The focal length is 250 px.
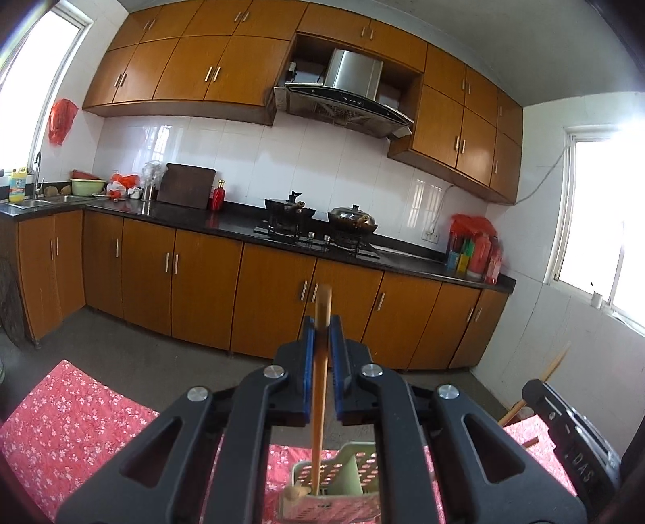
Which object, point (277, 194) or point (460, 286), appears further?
point (277, 194)

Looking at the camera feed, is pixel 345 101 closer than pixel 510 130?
Yes

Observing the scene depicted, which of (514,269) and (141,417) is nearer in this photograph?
(141,417)

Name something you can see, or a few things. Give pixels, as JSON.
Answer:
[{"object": "holder", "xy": [343, 484]}, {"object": "chopstick", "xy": [318, 387]}]

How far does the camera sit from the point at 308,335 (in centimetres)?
10.1

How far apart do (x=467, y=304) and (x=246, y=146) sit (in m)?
1.86

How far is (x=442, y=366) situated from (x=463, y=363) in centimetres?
22.6

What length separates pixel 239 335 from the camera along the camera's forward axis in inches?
50.63

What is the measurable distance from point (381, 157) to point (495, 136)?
3.202 ft

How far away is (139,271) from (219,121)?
1.15m

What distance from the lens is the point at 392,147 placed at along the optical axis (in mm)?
1613

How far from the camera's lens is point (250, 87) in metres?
1.12

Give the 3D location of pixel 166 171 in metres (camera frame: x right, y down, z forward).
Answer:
(-1.107, -0.651, 1.427)

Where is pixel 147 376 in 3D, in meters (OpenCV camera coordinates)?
(-0.876, 0.571, 0.924)

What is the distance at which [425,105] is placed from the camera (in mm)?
1270

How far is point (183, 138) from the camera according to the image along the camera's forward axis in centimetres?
145.1

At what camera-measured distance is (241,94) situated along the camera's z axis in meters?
1.12

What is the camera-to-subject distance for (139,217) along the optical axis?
1044 mm
